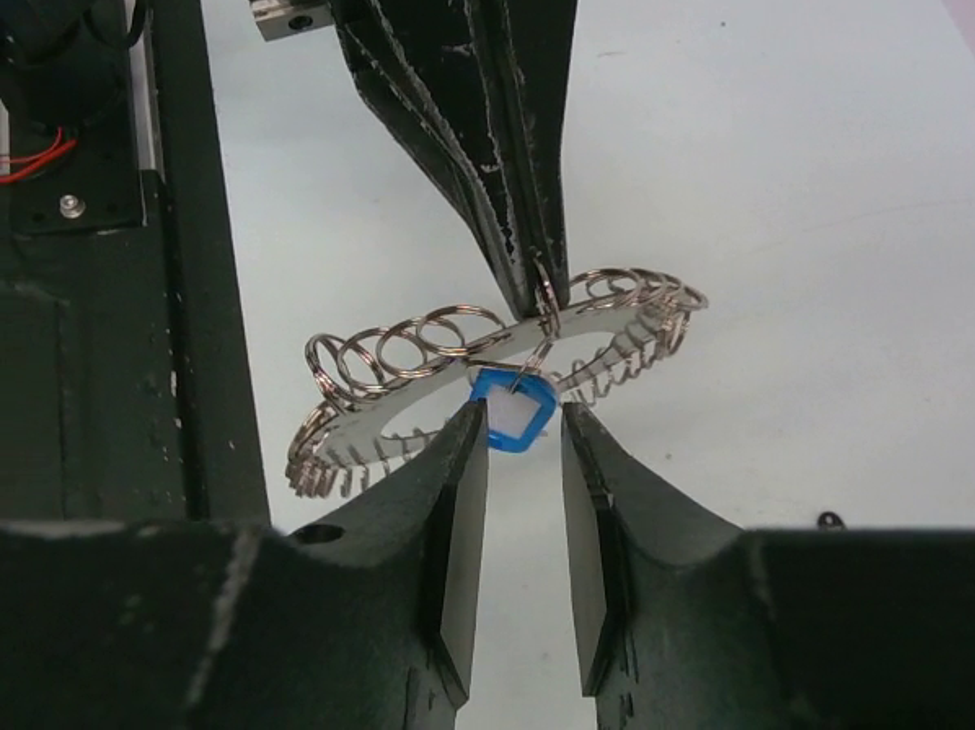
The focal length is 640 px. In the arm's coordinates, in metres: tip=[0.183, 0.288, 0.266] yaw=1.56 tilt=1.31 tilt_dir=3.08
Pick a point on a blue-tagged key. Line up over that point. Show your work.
Blue-tagged key: at (519, 400)
Where the gripper would land: (507, 442)
Error right in the image ~ 0.001 m
Error up in the image ~ 0.009 m
Image right, in the arm's axes = (cos(yaw), sin(yaw)) = (cos(1.56), sin(1.56)) = (0.011, 1.000)
Image up, in the arm's axes = (-sin(yaw), cos(yaw)) = (-1.000, 0.011)
Move = error right * image right + error up * image up = 0.001 * (0.011, 1.000) + 0.009 * (-1.000, 0.011) = (-0.009, 0.001) m
New position = tip + move = (0.183, 0.288) + (-0.009, 0.001) = (0.174, 0.289) m
Length of the move = sqrt((-0.009)**2 + 0.001**2) = 0.009 m
Already lined up (within 0.02 m)? 0.009 < 0.02, so yes
